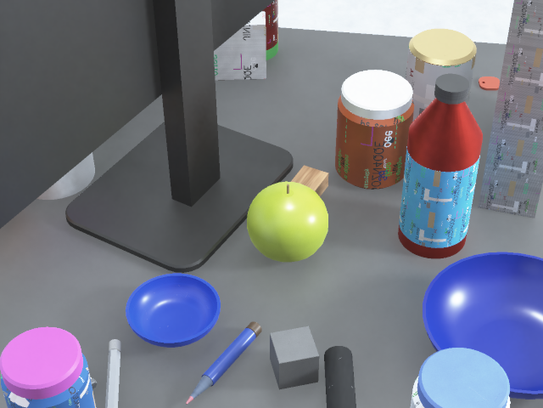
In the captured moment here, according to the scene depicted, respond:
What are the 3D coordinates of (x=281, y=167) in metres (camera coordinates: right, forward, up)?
(0.011, 1.072, 0.041)

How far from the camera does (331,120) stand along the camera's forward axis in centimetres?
115.4

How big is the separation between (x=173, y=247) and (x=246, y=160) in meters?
0.157

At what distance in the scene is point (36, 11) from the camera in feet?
2.465

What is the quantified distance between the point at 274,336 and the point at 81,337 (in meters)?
0.184

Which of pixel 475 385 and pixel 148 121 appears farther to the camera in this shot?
pixel 148 121

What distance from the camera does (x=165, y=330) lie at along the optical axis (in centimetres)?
90.1

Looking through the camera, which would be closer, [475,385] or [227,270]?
[475,385]

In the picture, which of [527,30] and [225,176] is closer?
[527,30]

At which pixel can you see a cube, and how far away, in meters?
(293, 357), 0.834 meters

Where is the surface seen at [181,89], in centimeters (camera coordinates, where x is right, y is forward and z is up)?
(-8.6, 92.7, 10.8)

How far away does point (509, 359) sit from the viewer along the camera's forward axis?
34.33 inches

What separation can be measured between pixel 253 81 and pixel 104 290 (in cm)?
38.7

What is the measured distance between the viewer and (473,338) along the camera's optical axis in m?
0.890

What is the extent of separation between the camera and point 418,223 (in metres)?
0.954

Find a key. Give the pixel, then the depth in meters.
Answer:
(489, 83), 1.205 meters

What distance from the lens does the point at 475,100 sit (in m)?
1.183

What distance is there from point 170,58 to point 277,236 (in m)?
0.194

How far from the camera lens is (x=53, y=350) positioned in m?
0.690
